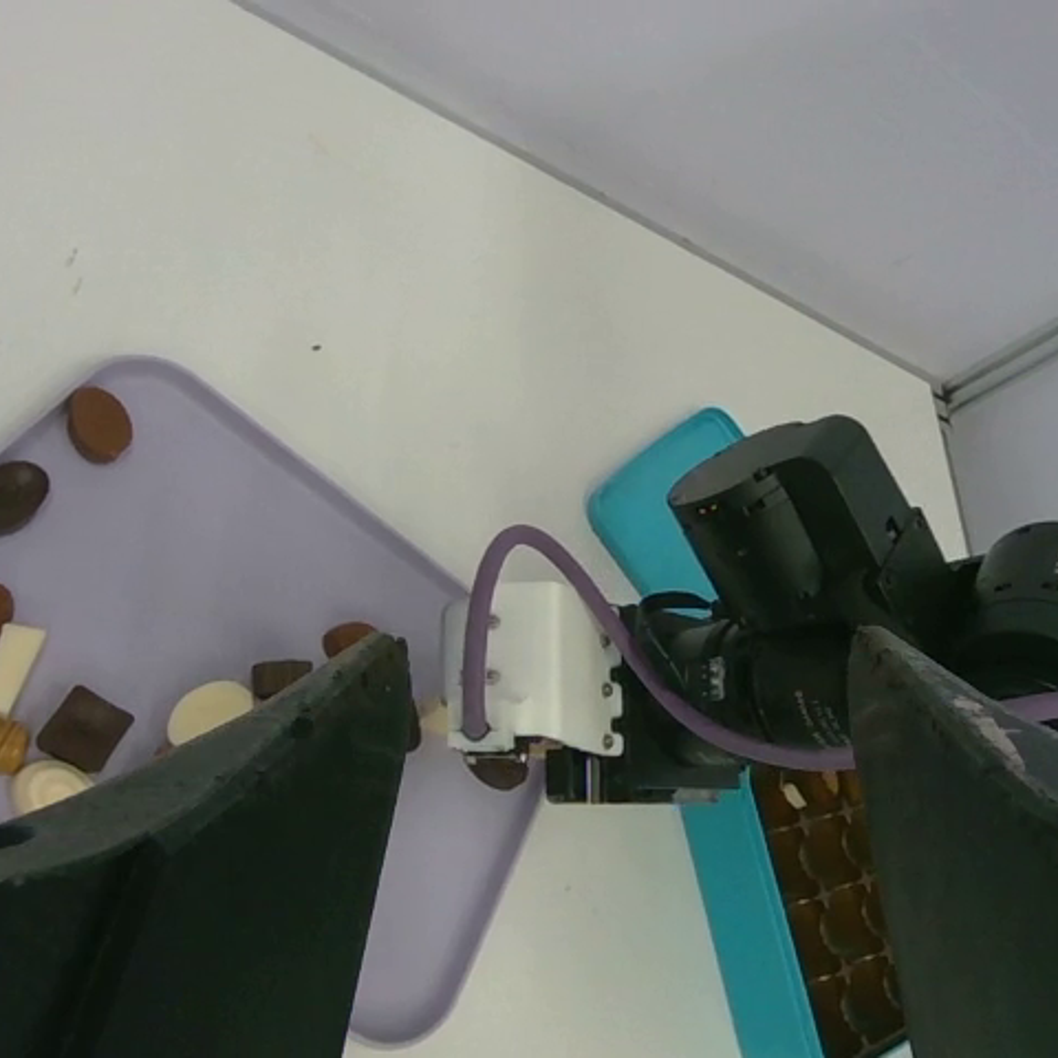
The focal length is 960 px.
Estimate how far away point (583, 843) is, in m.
0.530
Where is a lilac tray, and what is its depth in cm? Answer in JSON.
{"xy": [186, 567], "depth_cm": 44.6}
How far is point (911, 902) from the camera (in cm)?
11.4
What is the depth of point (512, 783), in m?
0.507
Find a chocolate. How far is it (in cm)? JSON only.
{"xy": [89, 726], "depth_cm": 38.2}
